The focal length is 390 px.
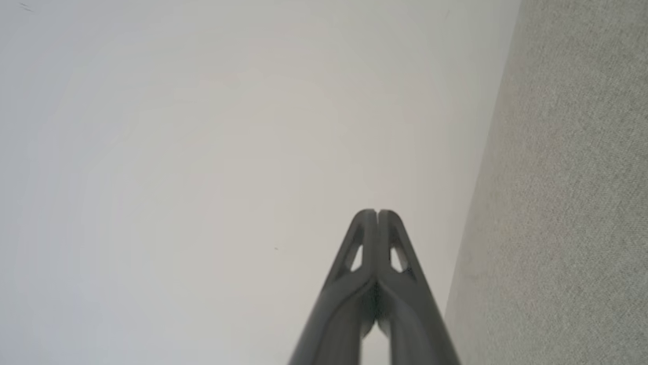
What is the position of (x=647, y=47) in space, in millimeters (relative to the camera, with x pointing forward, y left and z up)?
(144, -138, 57)

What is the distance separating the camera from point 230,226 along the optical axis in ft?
2.400

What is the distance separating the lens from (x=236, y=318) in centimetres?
83.2

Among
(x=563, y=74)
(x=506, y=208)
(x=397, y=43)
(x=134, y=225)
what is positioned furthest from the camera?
(x=134, y=225)

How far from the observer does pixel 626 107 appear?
0.159 meters

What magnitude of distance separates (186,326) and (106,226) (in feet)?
0.869

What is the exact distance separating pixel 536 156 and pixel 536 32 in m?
0.093

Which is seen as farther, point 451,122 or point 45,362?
point 45,362

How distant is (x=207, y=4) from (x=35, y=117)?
34.0cm

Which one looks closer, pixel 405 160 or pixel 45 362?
pixel 405 160

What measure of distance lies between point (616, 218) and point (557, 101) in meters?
0.087

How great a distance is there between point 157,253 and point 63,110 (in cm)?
29.3

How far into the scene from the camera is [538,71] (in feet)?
0.820

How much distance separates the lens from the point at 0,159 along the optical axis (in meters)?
0.693

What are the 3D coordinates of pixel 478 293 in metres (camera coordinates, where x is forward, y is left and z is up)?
(0.382, -0.156, -0.112)

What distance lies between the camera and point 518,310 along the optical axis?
281 millimetres

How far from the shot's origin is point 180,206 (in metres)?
0.719

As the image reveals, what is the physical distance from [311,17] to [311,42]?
35 mm

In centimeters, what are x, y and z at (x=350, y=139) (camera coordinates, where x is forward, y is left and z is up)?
(58.9, -4.1, 6.6)

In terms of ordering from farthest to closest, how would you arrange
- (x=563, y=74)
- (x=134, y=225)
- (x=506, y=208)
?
(x=134, y=225), (x=506, y=208), (x=563, y=74)

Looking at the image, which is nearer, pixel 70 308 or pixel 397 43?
pixel 397 43

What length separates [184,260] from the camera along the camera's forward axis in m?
0.773

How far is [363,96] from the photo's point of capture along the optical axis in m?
0.566
